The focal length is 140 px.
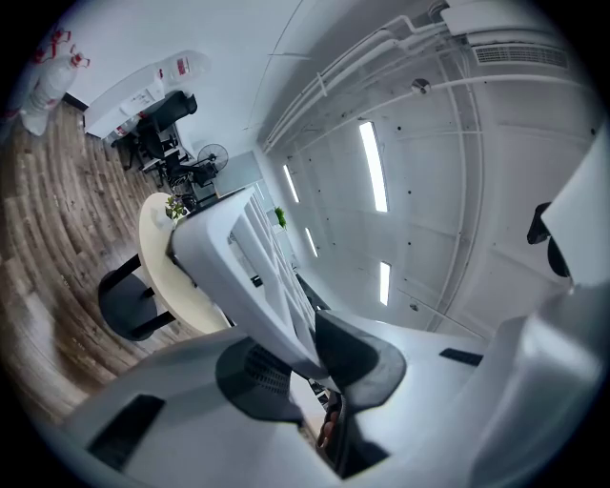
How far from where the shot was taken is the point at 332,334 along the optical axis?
79 millimetres

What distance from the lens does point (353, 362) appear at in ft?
0.21

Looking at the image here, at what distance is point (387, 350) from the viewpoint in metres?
0.05

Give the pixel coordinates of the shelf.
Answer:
(251,254)

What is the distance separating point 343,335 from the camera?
0.07m
